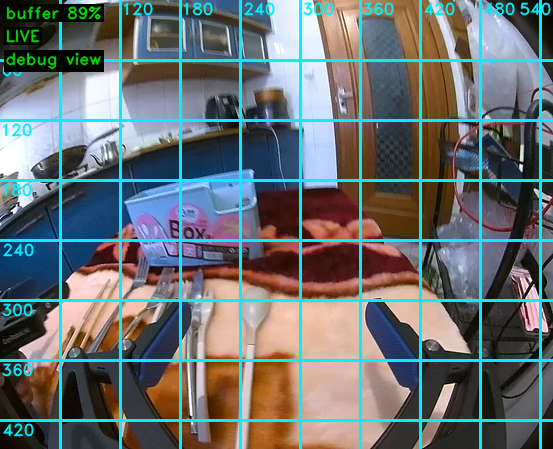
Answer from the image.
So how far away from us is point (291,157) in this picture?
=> 1464 mm
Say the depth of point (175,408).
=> 103 mm
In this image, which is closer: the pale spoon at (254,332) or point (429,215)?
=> the pale spoon at (254,332)
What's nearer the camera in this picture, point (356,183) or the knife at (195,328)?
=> the knife at (195,328)
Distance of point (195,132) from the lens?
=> 1002 mm
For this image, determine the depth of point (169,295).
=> 216 mm
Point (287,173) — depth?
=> 1465 mm
